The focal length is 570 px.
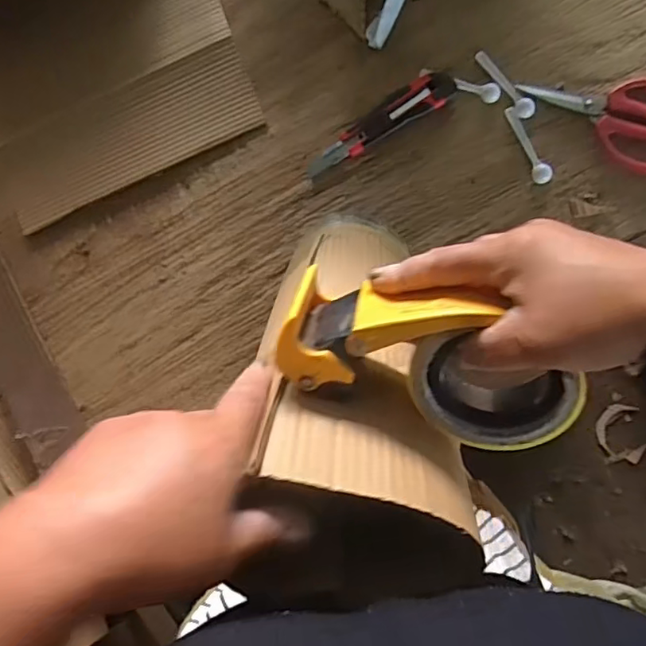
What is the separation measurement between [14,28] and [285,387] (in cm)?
62.0

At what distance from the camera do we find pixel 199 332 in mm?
696

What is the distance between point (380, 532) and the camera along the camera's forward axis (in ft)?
1.149

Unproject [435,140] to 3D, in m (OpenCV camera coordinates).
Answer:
(0.126, -0.204, 0.631)

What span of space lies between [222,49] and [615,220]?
490 millimetres

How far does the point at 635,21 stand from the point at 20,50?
699 mm

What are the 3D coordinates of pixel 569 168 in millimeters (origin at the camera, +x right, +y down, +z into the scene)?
(269, -169, 617)

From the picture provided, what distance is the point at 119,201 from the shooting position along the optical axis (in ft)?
2.306

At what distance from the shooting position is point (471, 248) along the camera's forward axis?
0.939 ft

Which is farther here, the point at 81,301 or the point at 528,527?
the point at 528,527

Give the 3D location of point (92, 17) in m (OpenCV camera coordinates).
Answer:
(-0.271, -0.359, 0.665)

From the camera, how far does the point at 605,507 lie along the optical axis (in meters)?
1.221

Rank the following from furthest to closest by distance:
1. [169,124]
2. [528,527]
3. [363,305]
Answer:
1. [528,527]
2. [169,124]
3. [363,305]

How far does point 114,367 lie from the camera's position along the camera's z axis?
70.8cm

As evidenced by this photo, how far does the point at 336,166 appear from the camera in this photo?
0.653m

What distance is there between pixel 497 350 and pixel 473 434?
0.257 feet

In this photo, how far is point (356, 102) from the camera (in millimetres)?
642

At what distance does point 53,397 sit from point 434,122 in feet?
1.881

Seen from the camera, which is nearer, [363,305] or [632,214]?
[363,305]

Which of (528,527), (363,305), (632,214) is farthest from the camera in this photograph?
(528,527)

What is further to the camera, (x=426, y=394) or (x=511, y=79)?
(x=511, y=79)

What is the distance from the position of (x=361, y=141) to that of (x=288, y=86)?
11.1cm

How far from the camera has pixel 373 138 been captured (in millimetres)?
641
